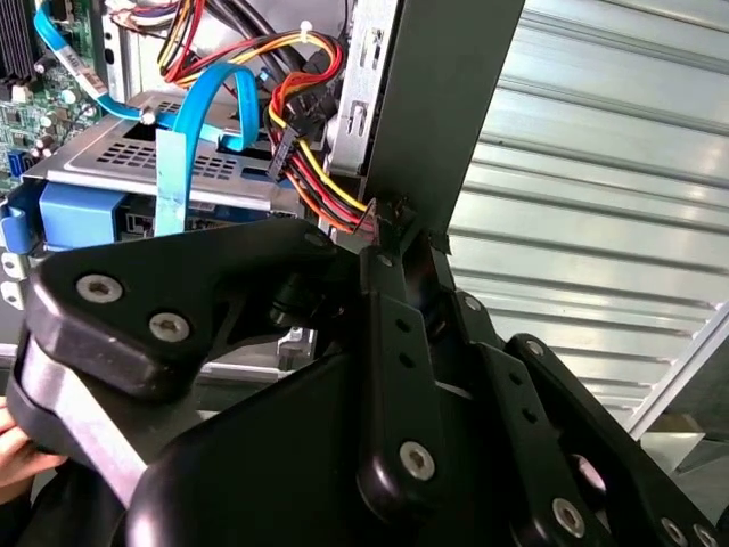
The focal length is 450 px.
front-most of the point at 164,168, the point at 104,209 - the point at 164,168
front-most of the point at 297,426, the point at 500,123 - the point at 297,426
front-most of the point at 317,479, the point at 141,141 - the point at 317,479
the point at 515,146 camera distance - 34.6cm
